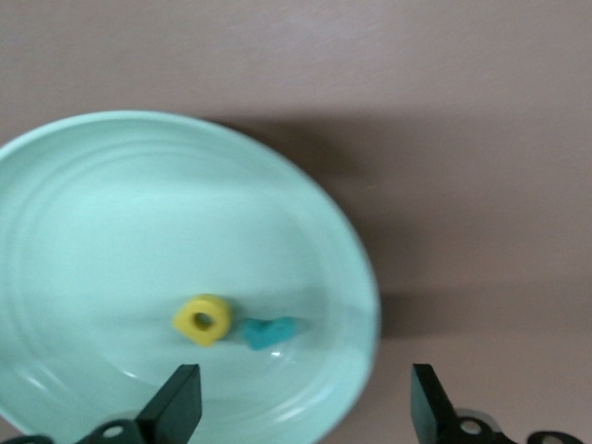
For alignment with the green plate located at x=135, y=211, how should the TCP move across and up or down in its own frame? left 8.1 cm, then up 6.7 cm
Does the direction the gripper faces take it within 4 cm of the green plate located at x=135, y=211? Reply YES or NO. NO
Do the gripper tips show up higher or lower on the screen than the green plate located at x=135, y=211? lower
